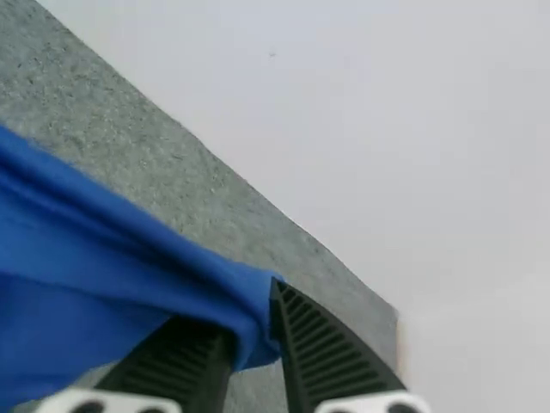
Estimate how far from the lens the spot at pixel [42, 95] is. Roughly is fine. It's roughly 32 centimeters from the lens.
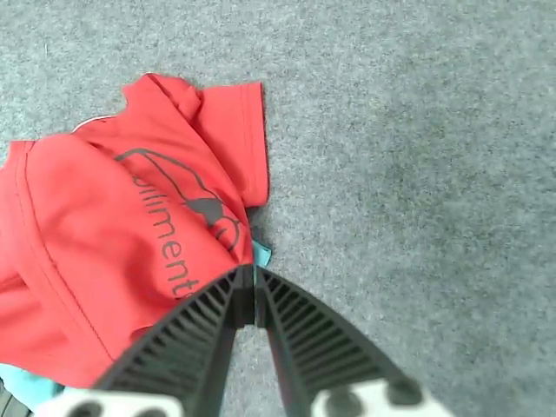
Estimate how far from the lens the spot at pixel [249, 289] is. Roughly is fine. It's roughly 12 centimeters from the lens.
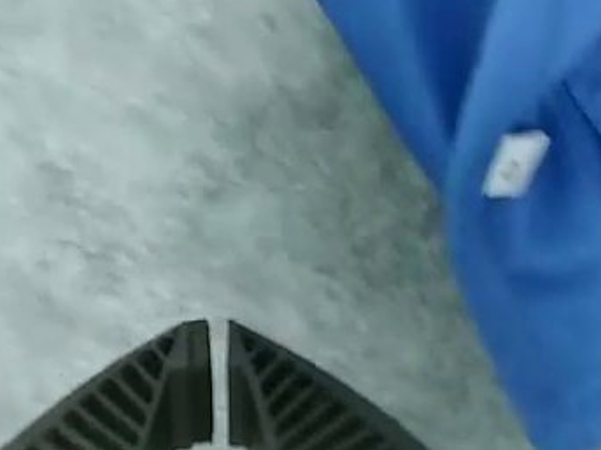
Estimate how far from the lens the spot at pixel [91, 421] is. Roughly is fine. It's roughly 10 centimeters from the lens.
